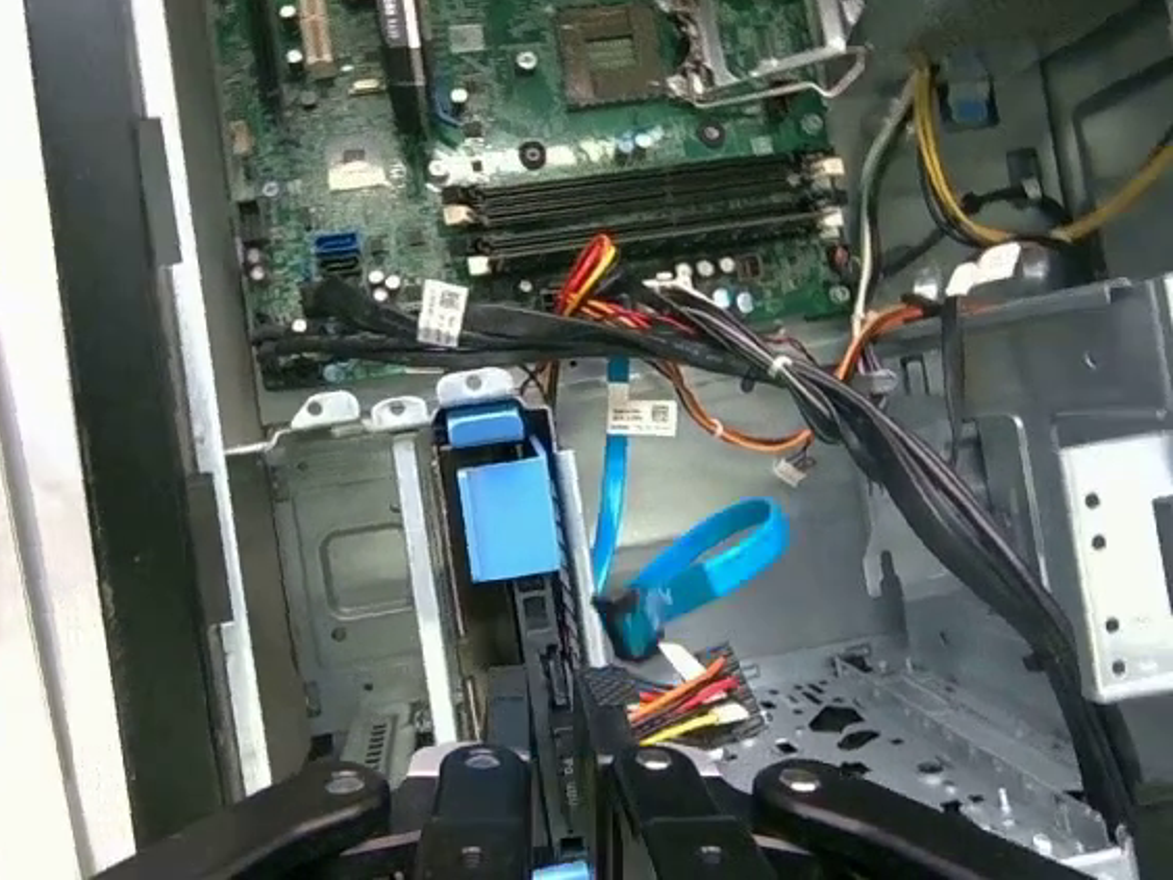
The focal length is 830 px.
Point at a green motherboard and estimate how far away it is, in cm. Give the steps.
Location: (461, 155)
Edge pixels: (223, 101), (821, 101)
Span in the image = 821 - 223 = 598 px
Real span: about 24.3 cm
Distance = focal length * real span / span in the image = 830 * 24.3 / 598 = 33.7 cm
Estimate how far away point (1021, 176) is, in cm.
35.7
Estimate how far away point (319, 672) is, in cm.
33.2
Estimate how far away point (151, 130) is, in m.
0.173
